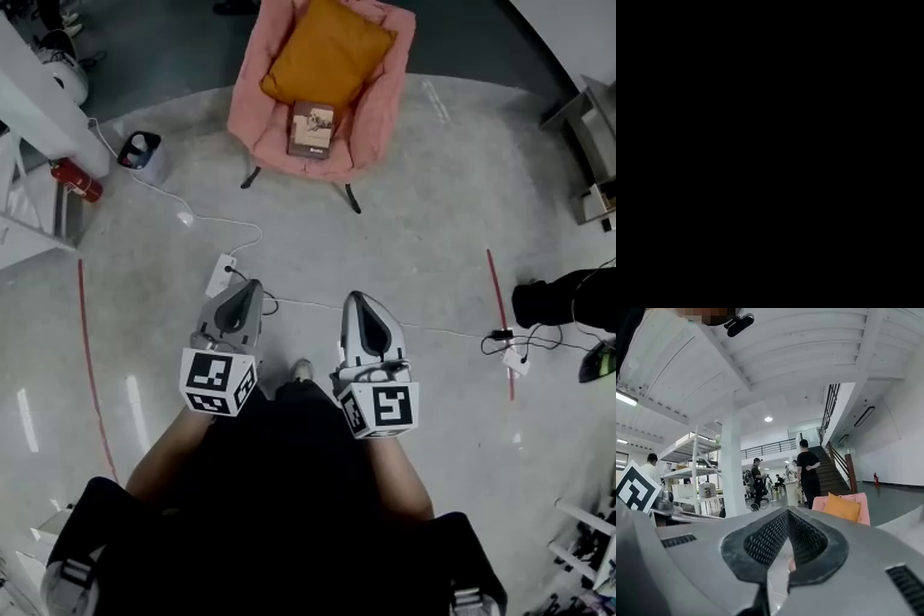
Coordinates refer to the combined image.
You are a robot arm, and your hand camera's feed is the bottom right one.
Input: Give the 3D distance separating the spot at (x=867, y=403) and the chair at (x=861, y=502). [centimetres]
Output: Around 305.9 centimetres
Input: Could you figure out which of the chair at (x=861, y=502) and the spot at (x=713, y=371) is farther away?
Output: The spot at (x=713, y=371)
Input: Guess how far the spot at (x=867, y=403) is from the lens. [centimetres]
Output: Around 191.9 centimetres
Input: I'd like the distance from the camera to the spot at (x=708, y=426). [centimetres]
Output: Around 637.6 centimetres
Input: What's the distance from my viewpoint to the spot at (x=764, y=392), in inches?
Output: Around 61.7 inches
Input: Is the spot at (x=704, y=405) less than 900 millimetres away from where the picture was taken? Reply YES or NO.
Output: NO
